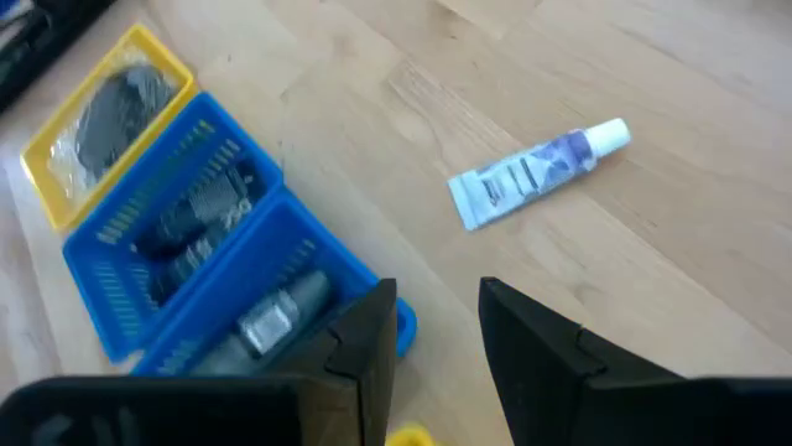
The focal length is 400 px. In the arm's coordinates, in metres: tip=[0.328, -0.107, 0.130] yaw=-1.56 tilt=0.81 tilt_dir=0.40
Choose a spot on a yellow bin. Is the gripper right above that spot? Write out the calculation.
Yellow bin: at (67, 212)
Spot straight below the gripper: (502, 339)
Gap right in the picture ≈ -0.308 m
Gap up in the picture ≈ 0.097 m
Picture right, in the arm's axes = (cos(yaw), sin(yaw)) = (cos(-1.56), sin(-1.56)) = (0.011, -1.000)
Picture up, in the arm's axes = (-sin(yaw), cos(yaw)) = (1.000, 0.011)
Move = gap right · picture right + gap up · picture up = -0.308 · (0.011, -1.000) + 0.097 · (1.000, 0.011) = (0.094, 0.309) m
Goal = tip + move = (0.328, -0.107) + (0.094, 0.309) = (0.422, 0.202) m
Distance to move = √(0.094² + 0.309²) = 0.323 m
Lined up (within 0.02 m)? 0.323 ≥ 0.02, so no
